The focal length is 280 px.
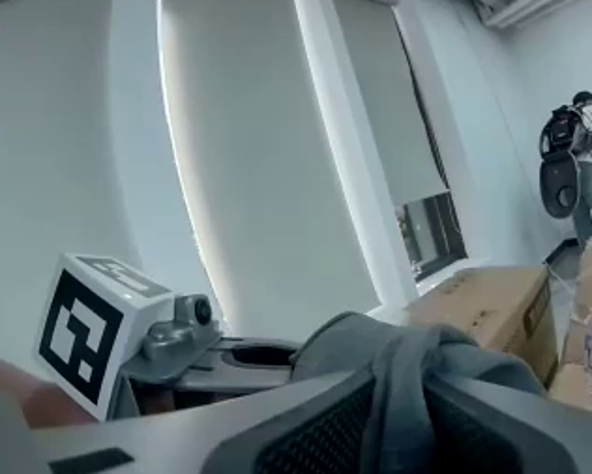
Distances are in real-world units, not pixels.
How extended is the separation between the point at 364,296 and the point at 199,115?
1192 mm

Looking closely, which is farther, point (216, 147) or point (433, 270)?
point (433, 270)

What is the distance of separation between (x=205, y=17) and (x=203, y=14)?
26 millimetres

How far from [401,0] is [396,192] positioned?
5.021 ft

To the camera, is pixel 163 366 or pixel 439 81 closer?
pixel 163 366

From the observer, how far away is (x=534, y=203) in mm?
1888

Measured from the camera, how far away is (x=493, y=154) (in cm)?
171.2

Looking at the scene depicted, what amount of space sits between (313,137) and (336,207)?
38.1 centimetres

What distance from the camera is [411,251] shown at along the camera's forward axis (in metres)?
1.811

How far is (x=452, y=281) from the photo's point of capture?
1.162m

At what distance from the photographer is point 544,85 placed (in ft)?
6.062

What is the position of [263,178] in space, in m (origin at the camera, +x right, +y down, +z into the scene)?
(-0.156, -0.266, 1.354)

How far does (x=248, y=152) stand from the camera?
52.84 inches

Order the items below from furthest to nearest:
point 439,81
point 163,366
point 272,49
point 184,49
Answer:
1. point 439,81
2. point 272,49
3. point 184,49
4. point 163,366

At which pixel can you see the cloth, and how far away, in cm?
(388, 459), 8.1 cm

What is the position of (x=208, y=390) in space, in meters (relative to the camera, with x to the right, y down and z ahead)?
(-0.045, 0.071, 0.132)

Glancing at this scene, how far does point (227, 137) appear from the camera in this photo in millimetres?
1313

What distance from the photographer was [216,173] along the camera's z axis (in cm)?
128.7
